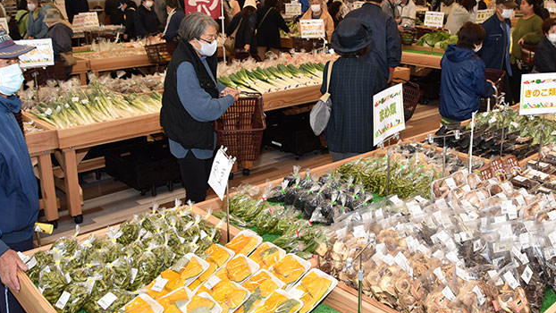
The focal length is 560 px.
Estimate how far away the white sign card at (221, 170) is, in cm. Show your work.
Opposite edges: (226, 149), (215, 193)
Physical size: about 20.3 cm
Size in the image = sqrt((226 - 215)^2 + (193 - 149)^2) = 45 px
Distance from the camera = focal length * physical size / size in the image = 560 * 20.3 / 45 = 252.6 cm
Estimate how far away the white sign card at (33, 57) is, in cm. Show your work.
Opposite edges: (18, 57), (53, 54)
Physical size: about 34.1 cm
Size in the image = sqrt((53 - 18)^2 + (57 - 54)^2) = 35 px
Distance from the camera = focal length * physical size / size in the image = 560 * 34.1 / 35 = 545.6 cm
